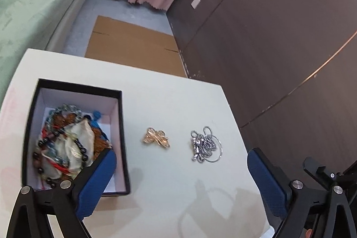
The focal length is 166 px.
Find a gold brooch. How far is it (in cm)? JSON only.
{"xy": [156, 138], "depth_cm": 23.6}
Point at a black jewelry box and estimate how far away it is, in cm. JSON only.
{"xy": [72, 135], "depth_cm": 14.6}
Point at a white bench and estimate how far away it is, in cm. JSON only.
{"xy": [174, 197], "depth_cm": 19.9}
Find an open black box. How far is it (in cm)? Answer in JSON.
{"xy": [111, 110], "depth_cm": 20.2}
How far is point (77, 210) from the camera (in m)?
0.051
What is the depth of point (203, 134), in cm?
29.2
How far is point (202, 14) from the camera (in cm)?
106.5
